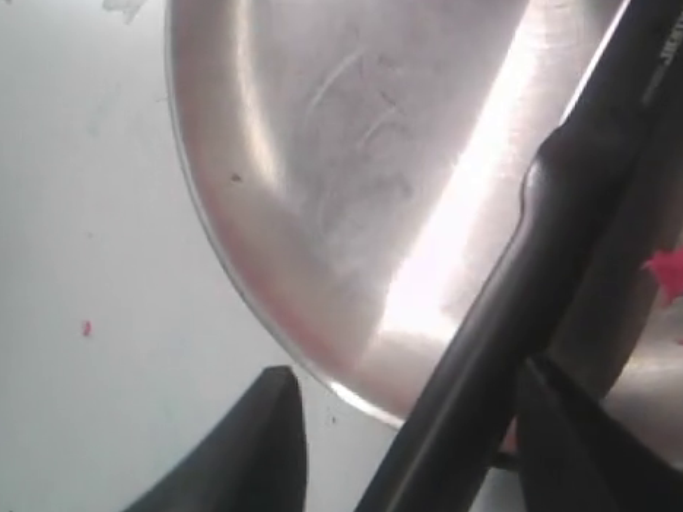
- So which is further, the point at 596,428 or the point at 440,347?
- The point at 440,347.
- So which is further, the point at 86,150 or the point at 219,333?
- The point at 86,150.
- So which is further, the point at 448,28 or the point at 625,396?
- The point at 448,28.
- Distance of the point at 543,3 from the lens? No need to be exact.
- 17 cm.
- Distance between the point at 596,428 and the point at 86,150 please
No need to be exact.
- 25 cm.
